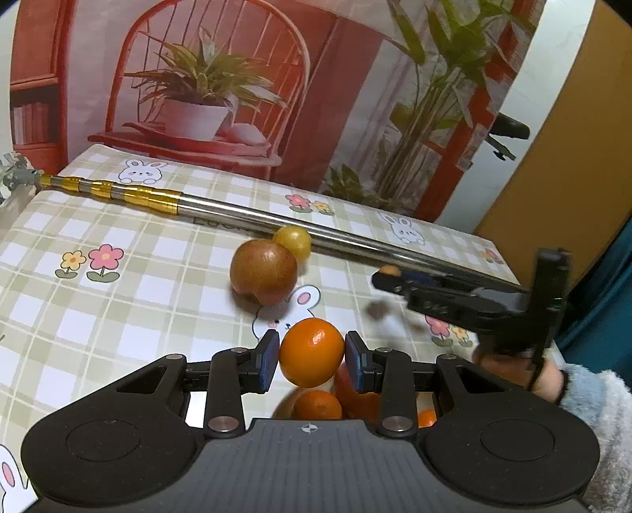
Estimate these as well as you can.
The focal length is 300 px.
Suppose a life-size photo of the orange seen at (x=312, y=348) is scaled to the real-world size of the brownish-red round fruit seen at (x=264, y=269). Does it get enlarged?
yes
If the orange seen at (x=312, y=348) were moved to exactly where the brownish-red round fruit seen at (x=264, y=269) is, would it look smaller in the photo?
yes
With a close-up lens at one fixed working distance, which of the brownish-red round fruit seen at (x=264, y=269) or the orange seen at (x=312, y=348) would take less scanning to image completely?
the orange
